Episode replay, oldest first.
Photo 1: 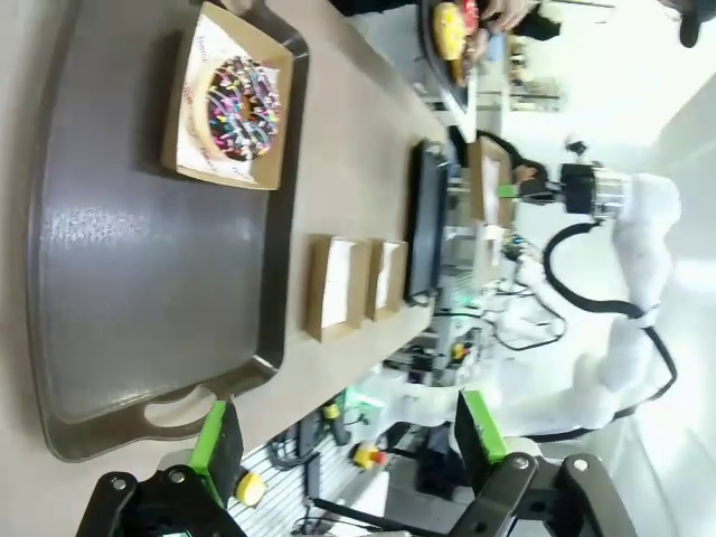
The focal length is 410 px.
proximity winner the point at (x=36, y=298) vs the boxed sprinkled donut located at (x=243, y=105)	The point at (x=36, y=298).
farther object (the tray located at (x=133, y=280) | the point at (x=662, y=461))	The point at (x=662, y=461).
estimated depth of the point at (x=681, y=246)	290 cm.
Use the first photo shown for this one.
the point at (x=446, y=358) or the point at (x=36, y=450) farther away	The point at (x=446, y=358).
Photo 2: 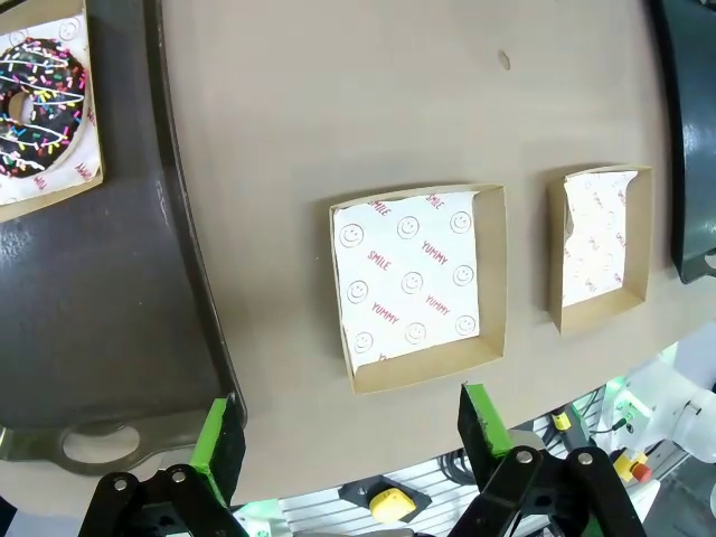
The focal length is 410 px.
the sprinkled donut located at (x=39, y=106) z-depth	18 cm.
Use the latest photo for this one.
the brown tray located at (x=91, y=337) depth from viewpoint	26 cm.
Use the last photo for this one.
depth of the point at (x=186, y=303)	27 cm.
